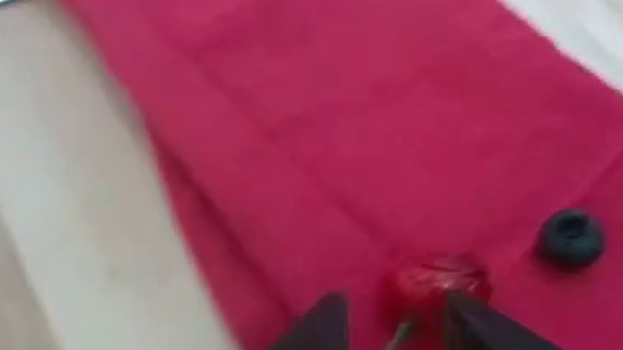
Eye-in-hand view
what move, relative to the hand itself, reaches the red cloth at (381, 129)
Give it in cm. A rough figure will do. left by 0 cm, up by 3 cm, forward by 6 cm
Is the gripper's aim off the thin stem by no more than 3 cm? yes
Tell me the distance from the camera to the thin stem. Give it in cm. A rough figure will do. 12 cm
